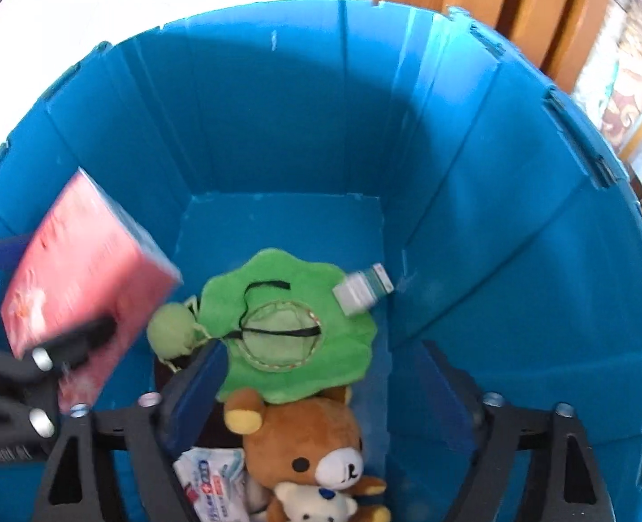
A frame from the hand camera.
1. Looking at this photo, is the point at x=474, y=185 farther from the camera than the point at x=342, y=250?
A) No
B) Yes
A) No
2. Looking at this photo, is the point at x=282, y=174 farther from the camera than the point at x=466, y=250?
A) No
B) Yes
B) Yes
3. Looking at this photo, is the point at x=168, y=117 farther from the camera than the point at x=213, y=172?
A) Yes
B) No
B) No
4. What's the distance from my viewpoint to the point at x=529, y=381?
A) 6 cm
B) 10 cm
B) 10 cm
